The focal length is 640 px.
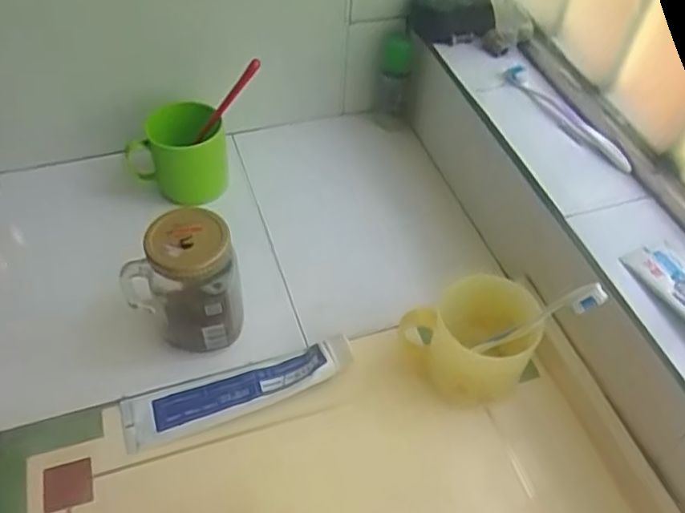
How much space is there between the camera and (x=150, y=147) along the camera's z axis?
724 mm

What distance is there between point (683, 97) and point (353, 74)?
417mm

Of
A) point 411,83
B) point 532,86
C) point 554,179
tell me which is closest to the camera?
point 554,179

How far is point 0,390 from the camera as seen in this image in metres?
0.798

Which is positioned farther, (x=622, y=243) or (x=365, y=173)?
(x=365, y=173)

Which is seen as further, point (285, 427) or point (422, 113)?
point (422, 113)

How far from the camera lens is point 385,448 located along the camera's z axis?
612 mm

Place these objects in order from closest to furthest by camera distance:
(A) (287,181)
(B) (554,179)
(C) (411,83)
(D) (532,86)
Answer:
1. (B) (554,179)
2. (D) (532,86)
3. (C) (411,83)
4. (A) (287,181)

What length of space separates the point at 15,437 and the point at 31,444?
0.78 inches

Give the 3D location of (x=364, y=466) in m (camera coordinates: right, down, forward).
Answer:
(0.021, 0.199, 0.607)

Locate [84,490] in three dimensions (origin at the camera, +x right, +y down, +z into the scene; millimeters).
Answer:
(-220, 200, 546)

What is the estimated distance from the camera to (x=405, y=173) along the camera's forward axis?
93.0 cm

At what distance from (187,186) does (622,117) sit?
1.583 feet

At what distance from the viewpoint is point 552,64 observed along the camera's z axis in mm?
728

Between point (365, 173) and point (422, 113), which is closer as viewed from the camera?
point (422, 113)

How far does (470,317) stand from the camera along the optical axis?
58.3cm

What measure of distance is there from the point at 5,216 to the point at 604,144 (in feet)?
2.473

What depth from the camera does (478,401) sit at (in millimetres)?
582

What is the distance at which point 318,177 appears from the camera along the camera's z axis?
93.7 cm

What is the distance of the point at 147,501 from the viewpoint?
0.546m

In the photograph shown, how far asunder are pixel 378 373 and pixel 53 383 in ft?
1.456

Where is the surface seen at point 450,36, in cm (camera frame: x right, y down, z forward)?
(12.8, -26.1, 76.0)

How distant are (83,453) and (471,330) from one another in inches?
14.35
